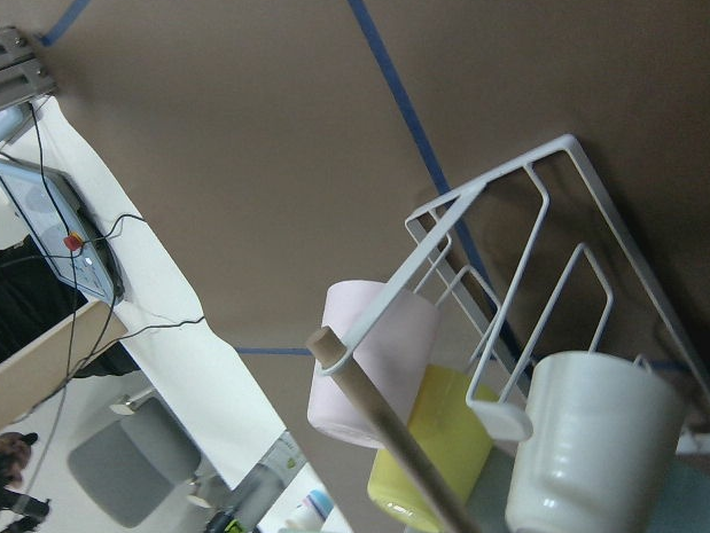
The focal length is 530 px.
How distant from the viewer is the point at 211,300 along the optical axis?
0.615m

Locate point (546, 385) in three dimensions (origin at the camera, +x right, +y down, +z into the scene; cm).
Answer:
(9.0, 5.6, 25.2)

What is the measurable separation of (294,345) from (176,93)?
274 millimetres

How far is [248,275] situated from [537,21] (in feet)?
1.191

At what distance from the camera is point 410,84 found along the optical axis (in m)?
0.359

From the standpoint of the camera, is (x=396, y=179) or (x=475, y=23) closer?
(x=475, y=23)

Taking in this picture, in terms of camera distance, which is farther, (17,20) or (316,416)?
(17,20)

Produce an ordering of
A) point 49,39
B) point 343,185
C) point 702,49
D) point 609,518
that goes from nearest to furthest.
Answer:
point 609,518 → point 702,49 → point 343,185 → point 49,39

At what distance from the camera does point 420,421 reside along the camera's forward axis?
0.977 ft

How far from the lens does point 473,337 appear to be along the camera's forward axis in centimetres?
39.8

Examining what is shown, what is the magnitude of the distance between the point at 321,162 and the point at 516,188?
0.539ft

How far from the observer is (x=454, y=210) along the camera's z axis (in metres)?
0.346

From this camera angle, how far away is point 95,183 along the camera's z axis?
0.815 metres

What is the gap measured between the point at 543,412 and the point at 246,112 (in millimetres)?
351

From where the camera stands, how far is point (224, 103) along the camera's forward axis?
0.481 meters

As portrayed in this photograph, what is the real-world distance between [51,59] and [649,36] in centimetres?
63.3

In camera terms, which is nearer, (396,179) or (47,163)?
(396,179)

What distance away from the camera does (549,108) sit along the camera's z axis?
0.308 m

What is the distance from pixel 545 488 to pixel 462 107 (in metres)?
0.228

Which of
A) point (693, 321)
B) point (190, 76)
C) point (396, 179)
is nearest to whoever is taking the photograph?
point (693, 321)

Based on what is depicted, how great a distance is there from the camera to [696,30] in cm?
25.1

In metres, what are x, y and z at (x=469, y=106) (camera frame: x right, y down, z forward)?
(0.072, -0.102, 0.338)

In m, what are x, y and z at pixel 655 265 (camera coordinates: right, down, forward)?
(0.170, -0.001, 0.302)
